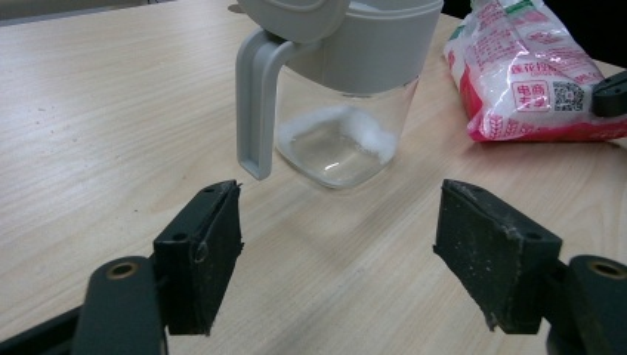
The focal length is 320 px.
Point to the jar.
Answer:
(348, 126)

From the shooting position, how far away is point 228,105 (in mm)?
347

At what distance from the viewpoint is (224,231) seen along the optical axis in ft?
0.274

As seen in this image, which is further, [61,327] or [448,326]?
[448,326]

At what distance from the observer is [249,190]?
23.9cm

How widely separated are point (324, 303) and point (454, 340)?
61 millimetres

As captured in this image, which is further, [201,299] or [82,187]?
[82,187]

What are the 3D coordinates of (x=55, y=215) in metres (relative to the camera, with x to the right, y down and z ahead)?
(-0.227, 0.033, 0.280)

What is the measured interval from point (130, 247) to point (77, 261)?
0.043 metres

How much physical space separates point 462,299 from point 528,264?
92 millimetres

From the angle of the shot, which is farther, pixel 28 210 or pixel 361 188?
pixel 28 210

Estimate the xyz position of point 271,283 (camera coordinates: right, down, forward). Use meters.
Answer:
(-0.023, 0.058, 0.178)

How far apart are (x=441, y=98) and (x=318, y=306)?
0.636ft

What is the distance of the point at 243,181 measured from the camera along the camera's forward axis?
0.248 meters

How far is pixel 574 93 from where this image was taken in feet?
0.733

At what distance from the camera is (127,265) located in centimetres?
6.7

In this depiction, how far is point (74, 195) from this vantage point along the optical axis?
0.967ft

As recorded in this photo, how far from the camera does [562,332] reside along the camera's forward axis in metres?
0.062
